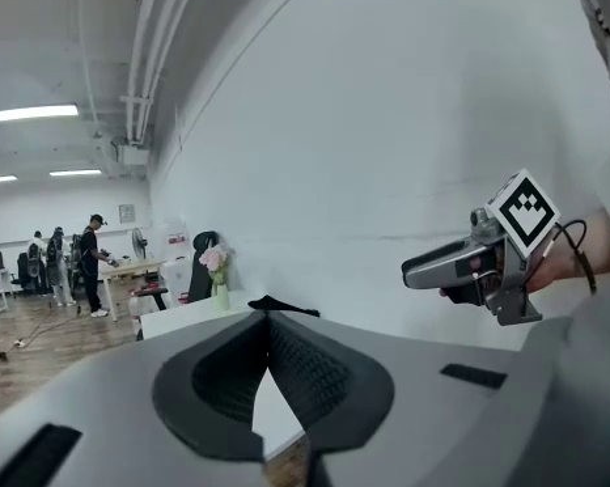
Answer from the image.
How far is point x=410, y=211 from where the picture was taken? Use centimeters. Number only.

50.6

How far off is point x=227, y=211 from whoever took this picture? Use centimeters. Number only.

119.9

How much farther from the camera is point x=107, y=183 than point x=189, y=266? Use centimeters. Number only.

162.5

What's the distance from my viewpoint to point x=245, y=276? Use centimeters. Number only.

115.6

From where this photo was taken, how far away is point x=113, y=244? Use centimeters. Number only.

386.6

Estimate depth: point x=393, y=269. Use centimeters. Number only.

56.8

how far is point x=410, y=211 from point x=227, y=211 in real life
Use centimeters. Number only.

105.0

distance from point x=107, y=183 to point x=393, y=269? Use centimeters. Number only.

640.4

